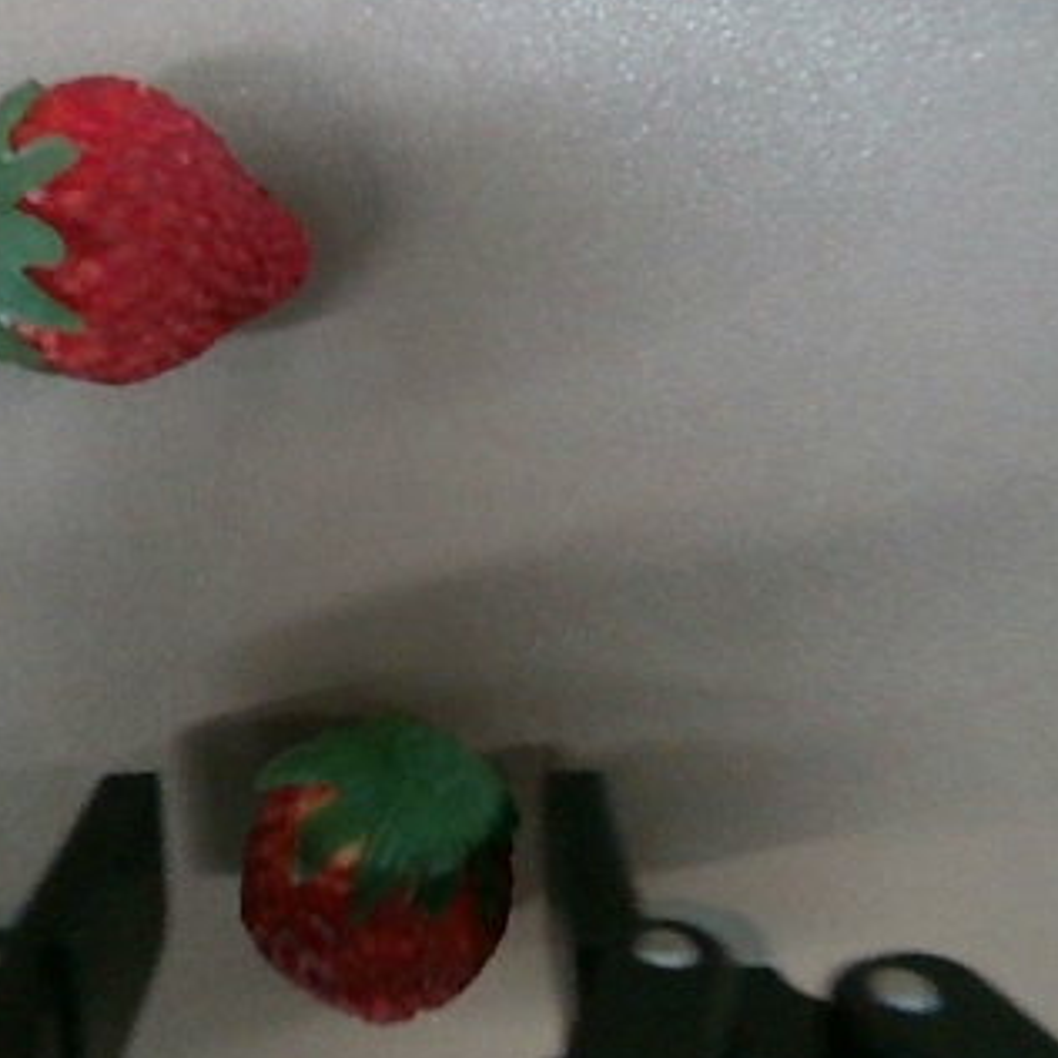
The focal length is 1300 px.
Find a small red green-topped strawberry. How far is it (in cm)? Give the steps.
Pixel: (380, 835)
Edge pixels: (355, 1013), (404, 719)
Size in pixels = sqrt((404 - 355)^2 + (1013 - 719)^2) = 298 px
Real size ≈ 3.3 cm
Distance from the camera = focal length * real size / size in pixels = 1300 * 3.3 / 298 = 14.4 cm
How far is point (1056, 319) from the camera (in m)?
0.158
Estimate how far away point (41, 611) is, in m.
0.166
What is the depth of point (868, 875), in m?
0.172
